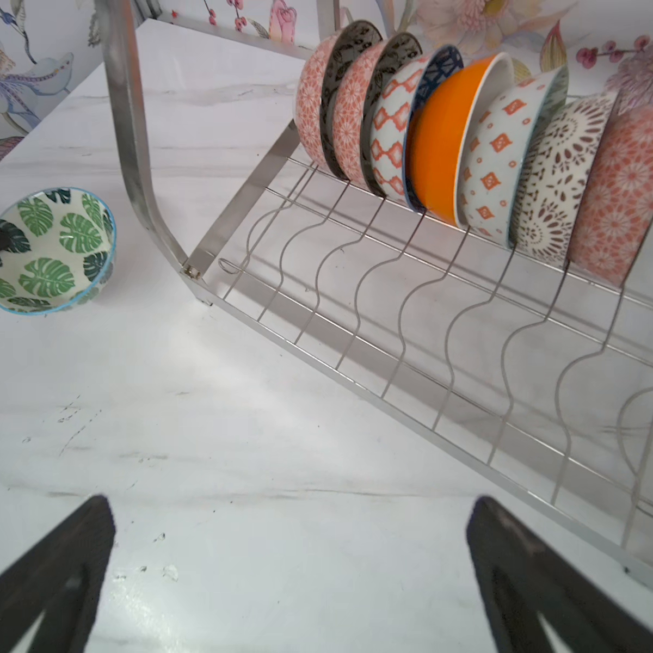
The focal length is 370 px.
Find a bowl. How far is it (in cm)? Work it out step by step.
Location: (51, 273)
Endpoints: (47, 189), (47, 313)
Apparent span = 313 - 189 = 124 px
True span: about 10.9 cm
Distance from the camera = focal length * true span / apparent span = 370 * 10.9 / 124 = 32.5 cm
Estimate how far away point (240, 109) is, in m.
0.48
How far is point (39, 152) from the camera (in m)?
0.51
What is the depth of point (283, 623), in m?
0.26
